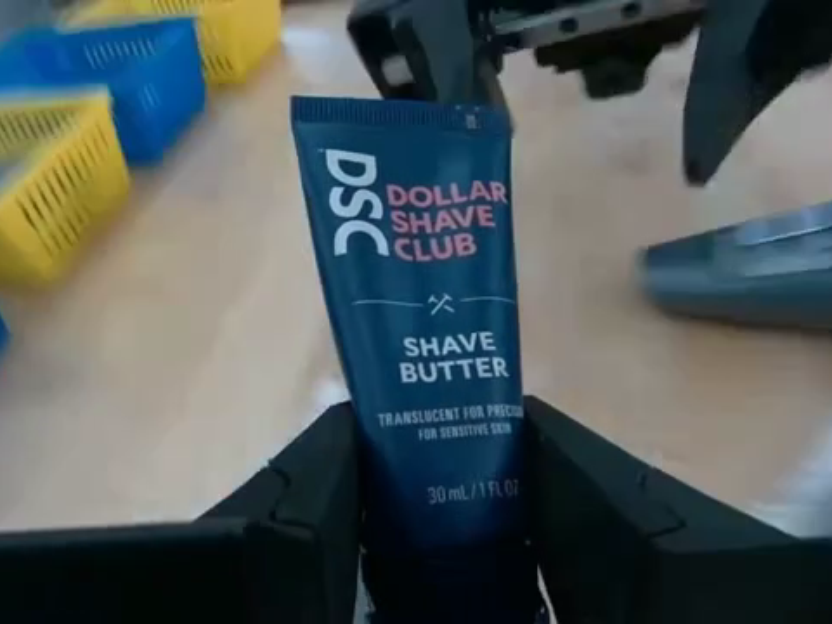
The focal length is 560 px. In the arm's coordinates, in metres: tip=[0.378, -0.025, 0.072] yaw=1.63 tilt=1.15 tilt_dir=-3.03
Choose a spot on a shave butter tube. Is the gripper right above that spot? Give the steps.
Shave butter tube: pixel (420, 295)
Spot straight below the gripper: (441, 417)
Error right in the picture ≈ -0.001 m
Error up in the picture ≈ -0.002 m
Picture right, in the arm's axes = (cos(yaw), sin(yaw)) = (cos(1.63), sin(1.63)) = (-0.059, 0.998)
Picture up, in the arm's axes = (-sin(yaw), cos(yaw)) = (-0.998, -0.059)
Move = error right × picture right + error up × picture up = -0.001 × (-0.059, 0.998) + (-0.002) × (-0.998, -0.059) = (0.002, -0.001) m
Goal = tip + move = (0.378, -0.025) + (0.002, -0.001) = (0.380, -0.026) m
Distance to move = √(0.002² + (-0.001)²) = 0.002 m
Lined up (within 0.02 m)? 0.002 < 0.02, so yes
